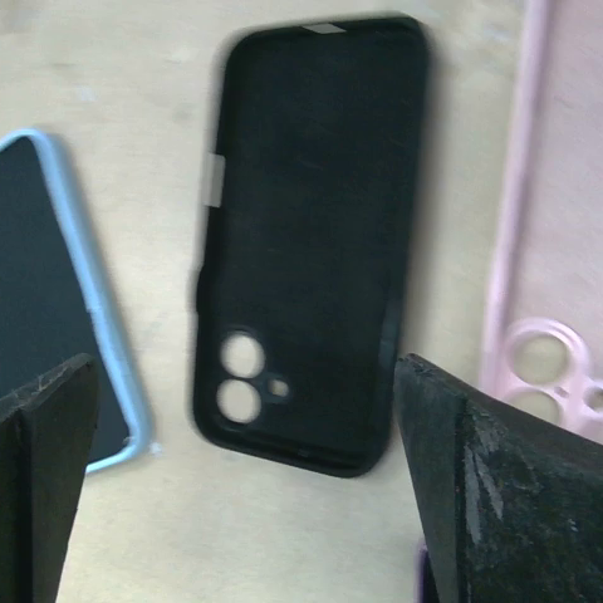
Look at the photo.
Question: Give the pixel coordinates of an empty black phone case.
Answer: (314,240)

